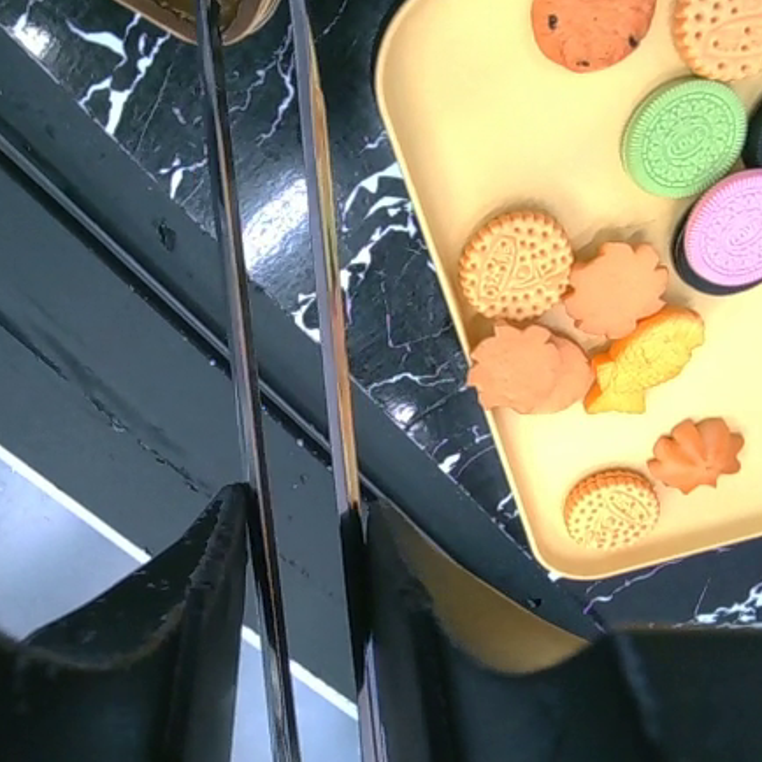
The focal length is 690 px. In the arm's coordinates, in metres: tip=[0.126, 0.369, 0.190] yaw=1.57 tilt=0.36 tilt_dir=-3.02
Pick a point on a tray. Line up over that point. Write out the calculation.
Tray: pixel (494, 129)
Going straight down, the gripper lands at: (330, 264)
Error right in the picture ≈ 0.065 m
Error up in the picture ≈ 0.056 m
Picture right, in the arm's axes = (cos(yaw), sin(yaw)) = (cos(1.57), sin(1.57)) = (0.001, 1.000)
Picture up, in the arm's axes = (-sin(yaw), cos(yaw)) = (-1.000, 0.001)
Move = error right * picture right + error up * picture up = 0.065 * (0.001, 1.000) + 0.056 * (-1.000, 0.001) = (-0.056, 0.065) m
New position = tip + move = (0.126, 0.369) + (-0.056, 0.065) = (0.070, 0.434) m
Length of the move = sqrt((-0.056)^2 + 0.065^2) = 0.086 m
Already lined up (within 0.02 m)? 0.086 >= 0.02, so no
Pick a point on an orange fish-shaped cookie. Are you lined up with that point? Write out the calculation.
Orange fish-shaped cookie: pixel (646, 359)
Going straight down, the gripper lands at: (330, 264)
Error right in the picture ≈ 0.140 m
Error up in the picture ≈ -0.037 m
Picture right, in the arm's axes = (cos(yaw), sin(yaw)) = (cos(1.57), sin(1.57)) = (0.001, 1.000)
Picture up, in the arm's axes = (-sin(yaw), cos(yaw)) = (-1.000, 0.001)
Move = error right * picture right + error up * picture up = 0.140 * (0.001, 1.000) + (-0.037) * (-1.000, 0.001) = (0.037, 0.140) m
New position = tip + move = (0.126, 0.369) + (0.037, 0.140) = (0.163, 0.509) m
Length of the move = sqrt(0.037^2 + 0.140^2) = 0.145 m
Lined up (within 0.02 m)? 0.145 >= 0.02, so no
